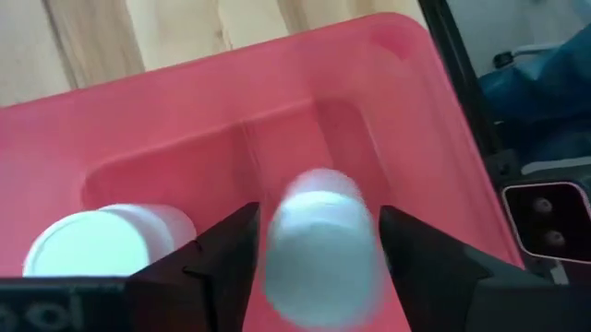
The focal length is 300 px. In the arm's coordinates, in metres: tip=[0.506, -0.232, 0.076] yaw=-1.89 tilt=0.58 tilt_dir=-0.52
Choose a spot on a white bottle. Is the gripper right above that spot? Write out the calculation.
White bottle: pixel (323, 263)
Spot straight below the gripper: (325, 220)
Offset right in the picture ≈ -0.005 m
Offset up in the picture ≈ -0.013 m
Picture right, in the arm's axes = (cos(yaw), sin(yaw)) = (cos(-1.89), sin(-1.89)) = (-0.314, -0.949)
Picture up, in the arm's axes = (-sin(yaw), cos(yaw)) = (0.949, -0.314)
Move = offset right × picture right + offset up × picture up = -0.005 × (-0.314, -0.949) + (-0.013) × (0.949, -0.314) = (-0.011, 0.009) m
Target = tip + move = (0.506, -0.232) + (-0.011, 0.009) = (0.495, -0.223) m
Distance to move = √((-0.011)² + 0.009²) = 0.014 m
Lined up (within 0.02 m)? 0.014 < 0.02, so yes
